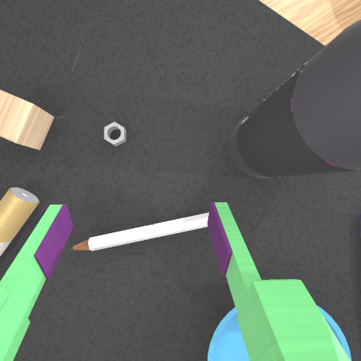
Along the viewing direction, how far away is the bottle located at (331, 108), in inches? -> 2.4 inches.
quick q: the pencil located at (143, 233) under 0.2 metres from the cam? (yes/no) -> Yes.
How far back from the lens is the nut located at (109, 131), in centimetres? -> 13.2 centimetres.
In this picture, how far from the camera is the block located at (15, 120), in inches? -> 4.2 inches.
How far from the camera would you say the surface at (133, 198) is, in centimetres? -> 13.5 centimetres.
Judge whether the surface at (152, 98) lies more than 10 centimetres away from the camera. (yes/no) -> Yes.
